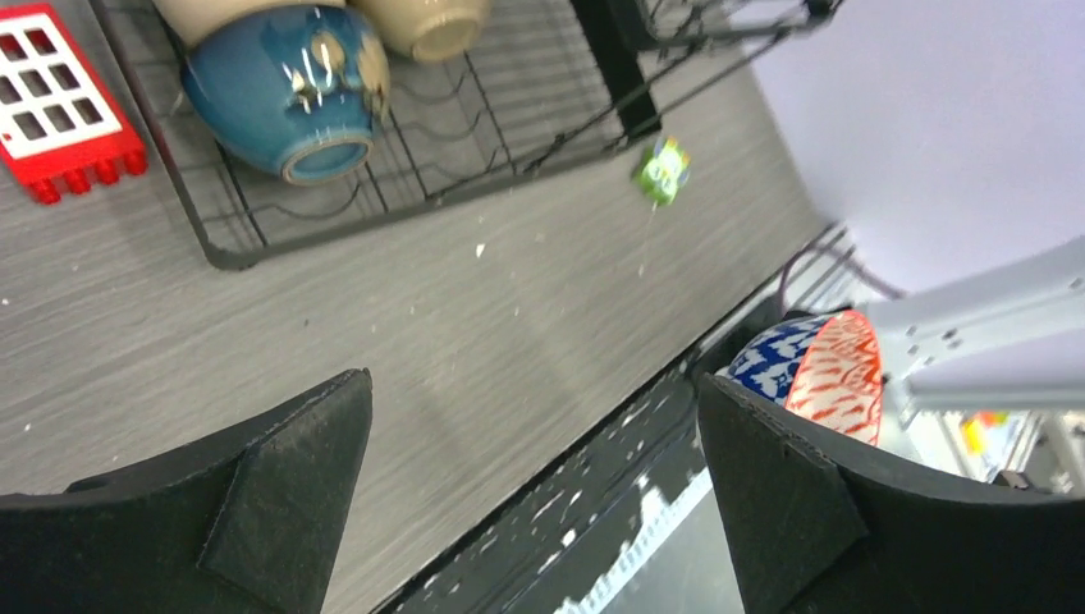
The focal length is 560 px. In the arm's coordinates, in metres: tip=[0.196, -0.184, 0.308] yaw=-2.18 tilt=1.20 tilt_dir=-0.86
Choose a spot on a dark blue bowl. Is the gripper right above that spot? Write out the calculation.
Dark blue bowl: at (284, 76)
Where the gripper would land: (318, 423)
Error right in the picture ~ -0.059 m
Error up in the picture ~ 0.177 m
Picture right, in the arm's axes = (cos(yaw), sin(yaw)) = (cos(-2.18), sin(-2.18)) = (-0.572, -0.820)
Picture up, in the arm's axes = (-sin(yaw), cos(yaw)) = (0.820, -0.572)
Move = error right * picture right + error up * picture up = -0.059 * (-0.572, -0.820) + 0.177 * (0.820, -0.572) = (0.179, -0.053) m
Target = tip + move = (0.196, -0.184) + (0.179, -0.053) = (0.375, -0.237) m
Distance to move = sqrt(0.179**2 + (-0.053)**2) = 0.187 m
Lined up (within 0.02 m)? 0.187 >= 0.02, so no
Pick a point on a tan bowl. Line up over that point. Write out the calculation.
Tan bowl: at (427, 28)
Where the gripper would land: (318, 423)
Error right in the picture ~ 0.029 m
Error up in the picture ~ 0.274 m
Picture right, in the arm's axes = (cos(yaw), sin(yaw)) = (cos(-2.18), sin(-2.18)) = (-0.572, -0.820)
Picture up, in the arm's axes = (-sin(yaw), cos(yaw)) = (0.820, -0.572)
Move = error right * picture right + error up * picture up = 0.029 * (-0.572, -0.820) + 0.274 * (0.820, -0.572) = (0.208, -0.181) m
Target = tip + move = (0.196, -0.184) + (0.208, -0.181) = (0.404, -0.365) m
Distance to move = sqrt(0.208**2 + (-0.181)**2) = 0.276 m
Already lined up (within 0.02 m)? 0.276 >= 0.02, so no
